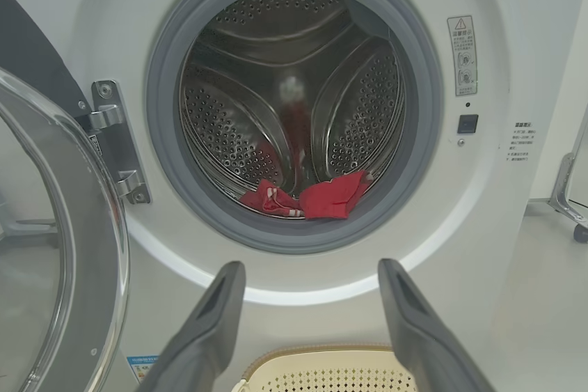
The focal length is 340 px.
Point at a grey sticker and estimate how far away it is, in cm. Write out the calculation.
Position in the image: (461, 22)
Edge pixels: (459, 17), (468, 95)
Span in the image = √((468 - 459)² + (95 - 17)²) = 79 px
True span ≈ 7.7 cm
Depth = focal length × true span / span in the image = 340 × 7.7 / 79 = 33.1 cm
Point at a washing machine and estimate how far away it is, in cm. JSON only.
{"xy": [152, 86], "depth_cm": 35.5}
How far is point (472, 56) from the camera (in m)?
0.348
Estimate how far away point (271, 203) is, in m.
0.453
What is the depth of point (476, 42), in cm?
34.1
